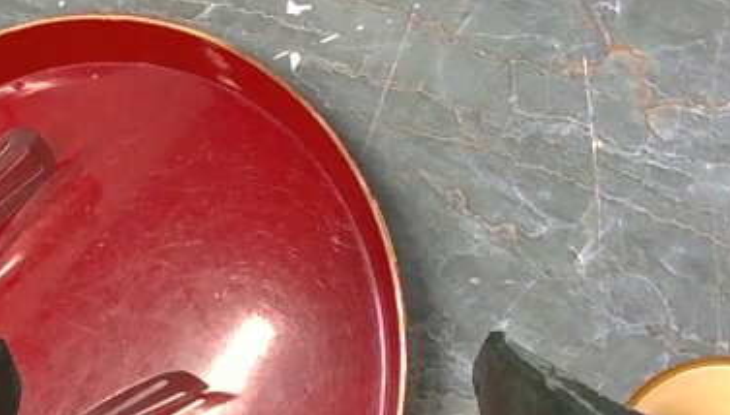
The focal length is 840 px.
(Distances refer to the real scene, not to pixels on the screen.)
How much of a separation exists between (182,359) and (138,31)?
0.141 m

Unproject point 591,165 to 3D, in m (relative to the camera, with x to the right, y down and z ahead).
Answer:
(0.083, -0.015, 0.327)

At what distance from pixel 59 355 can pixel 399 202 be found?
0.505 ft

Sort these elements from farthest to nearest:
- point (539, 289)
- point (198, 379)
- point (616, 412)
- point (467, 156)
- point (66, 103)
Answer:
point (66, 103)
point (467, 156)
point (539, 289)
point (198, 379)
point (616, 412)

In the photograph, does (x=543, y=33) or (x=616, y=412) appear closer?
(x=616, y=412)

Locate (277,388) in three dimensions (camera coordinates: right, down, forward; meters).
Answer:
(-0.034, 0.069, 0.315)

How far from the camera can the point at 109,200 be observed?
0.353m

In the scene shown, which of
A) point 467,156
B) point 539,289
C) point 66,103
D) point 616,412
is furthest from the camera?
point 66,103

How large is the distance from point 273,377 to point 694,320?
5.92 inches

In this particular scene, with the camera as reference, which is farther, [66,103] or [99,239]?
[66,103]

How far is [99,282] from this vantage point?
1.120ft

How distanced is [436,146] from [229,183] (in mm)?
85

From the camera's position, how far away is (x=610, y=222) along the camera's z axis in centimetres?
31.9

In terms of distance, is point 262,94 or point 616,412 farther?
point 262,94

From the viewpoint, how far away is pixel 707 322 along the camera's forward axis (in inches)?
11.91

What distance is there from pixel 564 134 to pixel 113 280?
0.189 meters

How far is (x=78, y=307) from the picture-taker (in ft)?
1.113

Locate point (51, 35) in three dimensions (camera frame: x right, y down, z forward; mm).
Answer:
(-140, -76, 362)

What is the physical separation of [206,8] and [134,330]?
0.489ft

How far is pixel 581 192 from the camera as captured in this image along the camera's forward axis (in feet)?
1.063

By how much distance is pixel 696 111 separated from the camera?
0.327 metres

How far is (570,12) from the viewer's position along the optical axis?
348 millimetres

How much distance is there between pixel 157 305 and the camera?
1.096 ft
